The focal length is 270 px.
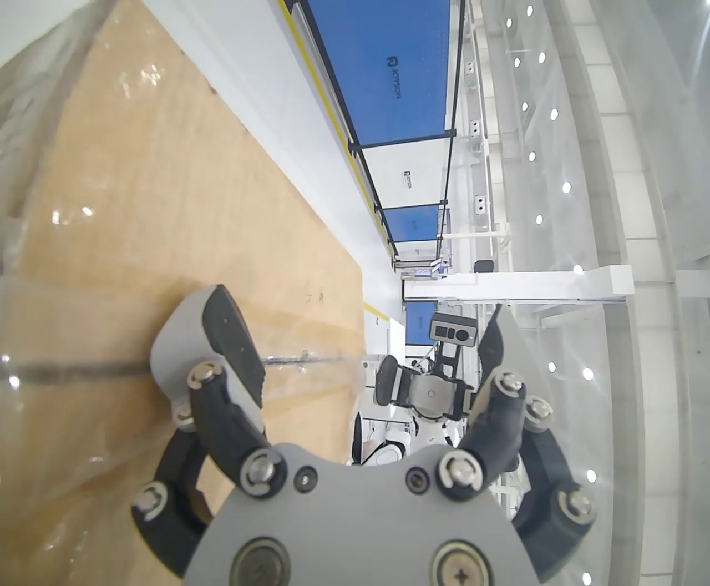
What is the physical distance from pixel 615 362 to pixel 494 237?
4976mm

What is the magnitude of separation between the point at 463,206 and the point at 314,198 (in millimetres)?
7701

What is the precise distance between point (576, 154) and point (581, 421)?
25.933 ft

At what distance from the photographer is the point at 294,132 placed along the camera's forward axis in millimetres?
1813

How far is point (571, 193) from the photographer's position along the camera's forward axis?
304.64 inches

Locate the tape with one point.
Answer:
(309, 367)

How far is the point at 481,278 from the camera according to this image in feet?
25.499

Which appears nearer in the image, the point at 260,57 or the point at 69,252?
the point at 69,252

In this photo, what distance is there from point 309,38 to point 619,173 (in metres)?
8.783

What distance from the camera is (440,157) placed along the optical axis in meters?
3.070

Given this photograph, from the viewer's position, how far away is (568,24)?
261.22 inches

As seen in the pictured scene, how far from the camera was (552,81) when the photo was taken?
7.510 meters

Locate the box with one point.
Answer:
(139, 195)

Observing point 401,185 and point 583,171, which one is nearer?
point 401,185

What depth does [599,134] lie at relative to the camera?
684.0 centimetres

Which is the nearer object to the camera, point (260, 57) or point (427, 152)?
point (260, 57)

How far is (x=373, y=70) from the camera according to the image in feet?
6.982

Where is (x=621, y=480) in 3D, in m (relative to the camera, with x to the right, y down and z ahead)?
(7.135, 5.176, 6.521)

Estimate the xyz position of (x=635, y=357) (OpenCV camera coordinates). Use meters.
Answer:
(6.994, 1.649, 6.303)
